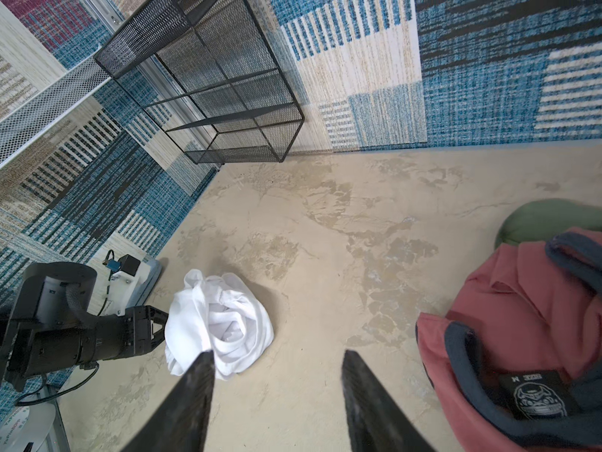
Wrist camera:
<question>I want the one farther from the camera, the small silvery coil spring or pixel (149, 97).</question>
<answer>No small silvery coil spring in this image</answer>
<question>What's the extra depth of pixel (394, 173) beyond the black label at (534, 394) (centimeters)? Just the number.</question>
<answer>27.2</answer>
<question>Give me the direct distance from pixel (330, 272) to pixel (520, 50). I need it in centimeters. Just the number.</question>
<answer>36.8</answer>
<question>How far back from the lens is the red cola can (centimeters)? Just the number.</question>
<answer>Not in the image</answer>
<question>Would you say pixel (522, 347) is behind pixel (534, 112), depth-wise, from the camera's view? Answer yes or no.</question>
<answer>No</answer>
